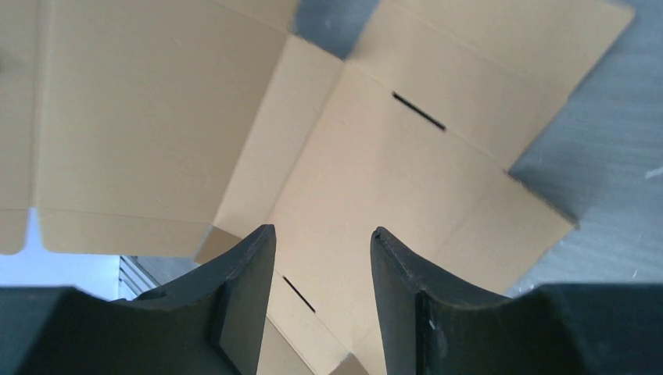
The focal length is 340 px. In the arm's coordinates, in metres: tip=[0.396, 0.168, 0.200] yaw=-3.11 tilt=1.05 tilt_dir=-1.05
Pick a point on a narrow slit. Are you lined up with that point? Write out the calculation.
Narrow slit: pixel (399, 98)
Going straight down, the gripper lands at: (460, 212)
Offset right in the image ≈ -0.057 m
Offset up in the image ≈ 0.109 m
Image right, in the arm's axes = (cos(yaw), sin(yaw)) = (cos(-3.11), sin(-3.11)) = (-1.000, -0.032)
Image up, in the arm's axes = (-sin(yaw), cos(yaw)) = (0.032, -1.000)
Move = offset right × image right + offset up × image up = -0.057 × (-1.000, -0.032) + 0.109 × (0.032, -1.000) = (0.060, -0.107) m
Target = tip + move = (0.396, 0.168) + (0.060, -0.107) = (0.456, 0.061) m
Distance to move = √(0.060² + (-0.107)²) = 0.123 m
Lined up (within 0.02 m)? 0.123 ≥ 0.02, so no
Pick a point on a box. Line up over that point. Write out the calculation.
Box: pixel (305, 144)
Going straight down, the gripper lands at: (460, 212)
Offset right in the image ≈ -0.184 m
Offset up in the image ≈ 0.075 m
Image right, in the arm's axes = (cos(yaw), sin(yaw)) = (cos(-3.11), sin(-3.11)) = (-1.000, -0.032)
Image up, in the arm's axes = (-sin(yaw), cos(yaw)) = (0.032, -1.000)
Move = offset right × image right + offset up × image up = -0.184 × (-1.000, -0.032) + 0.075 × (0.032, -1.000) = (0.186, -0.069) m
Target = tip + move = (0.396, 0.168) + (0.186, -0.069) = (0.582, 0.099) m
Distance to move = √(0.186² + (-0.069)²) = 0.198 m
Lined up already (within 0.02 m)? 0.198 ≥ 0.02, so no
